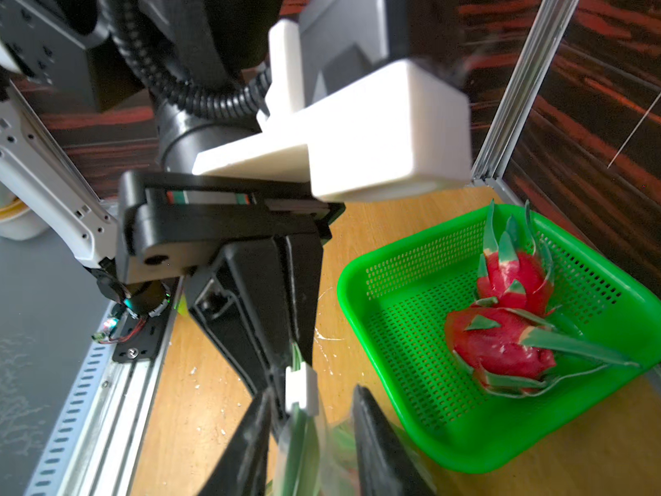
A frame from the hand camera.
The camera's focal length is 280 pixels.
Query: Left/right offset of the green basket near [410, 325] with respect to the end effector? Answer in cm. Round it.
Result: 17 cm to the right, approximately.
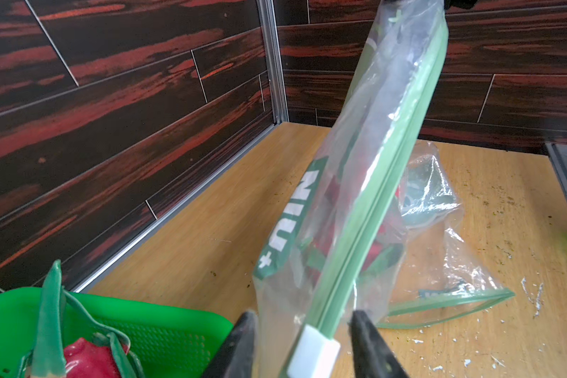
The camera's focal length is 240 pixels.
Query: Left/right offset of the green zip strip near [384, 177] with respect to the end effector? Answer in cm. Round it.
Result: 4 cm to the right, approximately.
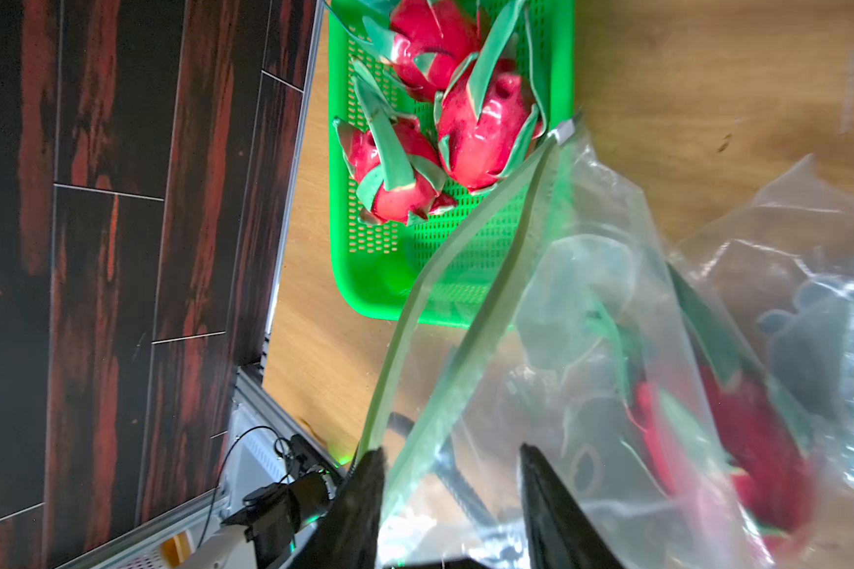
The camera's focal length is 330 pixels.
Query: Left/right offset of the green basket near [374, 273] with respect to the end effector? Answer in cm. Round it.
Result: 9 cm to the left, approximately.
